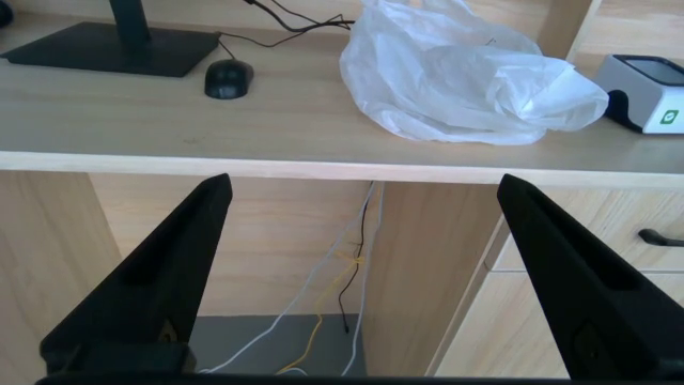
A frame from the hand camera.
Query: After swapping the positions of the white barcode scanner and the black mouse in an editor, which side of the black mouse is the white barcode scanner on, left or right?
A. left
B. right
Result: A.
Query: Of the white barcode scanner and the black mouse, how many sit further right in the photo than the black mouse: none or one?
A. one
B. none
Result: A.
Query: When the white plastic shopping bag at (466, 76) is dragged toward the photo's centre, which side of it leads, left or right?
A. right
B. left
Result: B.
